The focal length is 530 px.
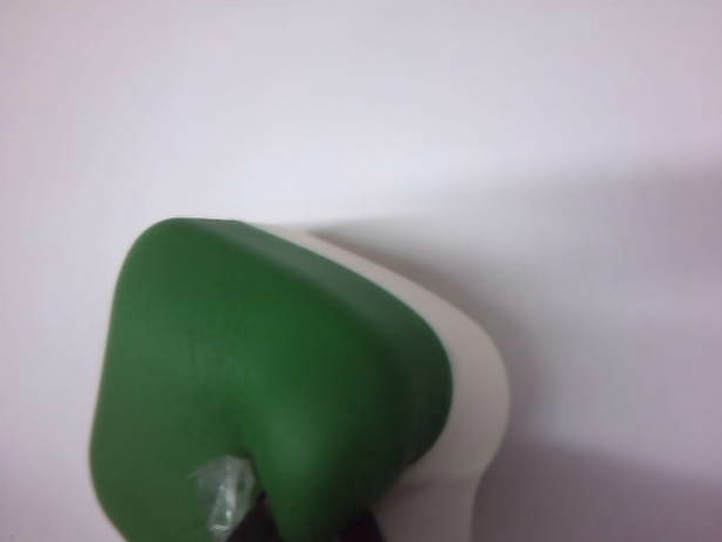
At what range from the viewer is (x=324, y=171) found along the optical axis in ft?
0.564

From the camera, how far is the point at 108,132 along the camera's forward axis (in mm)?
247

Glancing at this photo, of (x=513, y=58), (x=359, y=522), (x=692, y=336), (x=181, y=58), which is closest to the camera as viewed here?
(x=359, y=522)

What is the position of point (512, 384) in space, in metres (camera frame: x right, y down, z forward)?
(0.039, 0.029, 0.137)

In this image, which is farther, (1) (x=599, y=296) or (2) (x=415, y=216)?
(2) (x=415, y=216)

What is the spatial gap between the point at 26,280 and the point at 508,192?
279mm

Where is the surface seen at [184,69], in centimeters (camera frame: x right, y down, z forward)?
(-7.0, -8.0, 21.3)

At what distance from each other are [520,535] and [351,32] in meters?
0.150

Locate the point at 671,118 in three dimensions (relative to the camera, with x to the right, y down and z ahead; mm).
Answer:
(67, -33, 115)

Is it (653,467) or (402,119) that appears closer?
(653,467)

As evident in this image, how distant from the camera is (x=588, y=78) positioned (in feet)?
0.409

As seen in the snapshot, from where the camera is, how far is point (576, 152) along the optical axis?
0.126 metres

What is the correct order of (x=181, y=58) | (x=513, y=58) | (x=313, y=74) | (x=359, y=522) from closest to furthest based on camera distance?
1. (x=359, y=522)
2. (x=513, y=58)
3. (x=313, y=74)
4. (x=181, y=58)

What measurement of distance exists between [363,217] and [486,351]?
0.055m

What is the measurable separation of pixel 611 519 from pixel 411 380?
0.065m

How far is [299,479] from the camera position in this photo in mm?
87

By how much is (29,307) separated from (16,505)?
0.389 ft

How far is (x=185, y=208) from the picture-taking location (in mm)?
215

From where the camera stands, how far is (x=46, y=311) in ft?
0.936

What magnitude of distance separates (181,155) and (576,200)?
15.5 cm

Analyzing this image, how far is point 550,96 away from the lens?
130 mm

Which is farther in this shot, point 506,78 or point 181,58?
point 181,58

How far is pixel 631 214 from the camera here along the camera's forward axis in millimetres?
120
